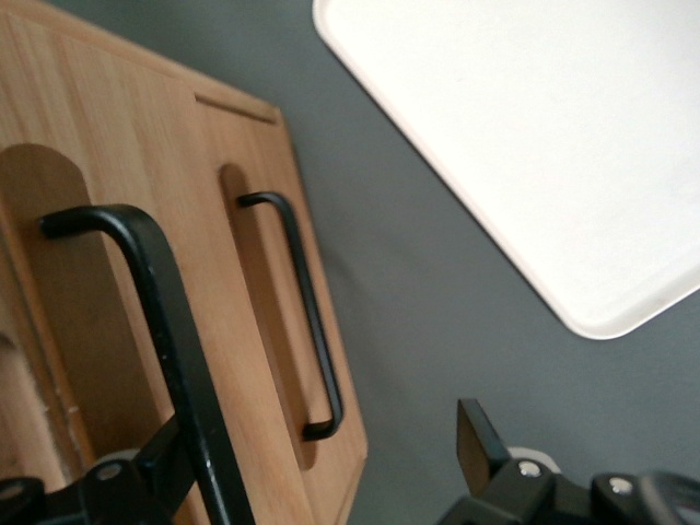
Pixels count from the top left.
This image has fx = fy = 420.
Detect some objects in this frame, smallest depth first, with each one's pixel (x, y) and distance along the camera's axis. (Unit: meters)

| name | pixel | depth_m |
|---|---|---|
| wooden drawer cabinet | [89, 115] | 0.159 |
| white tray | [570, 131] | 0.335 |

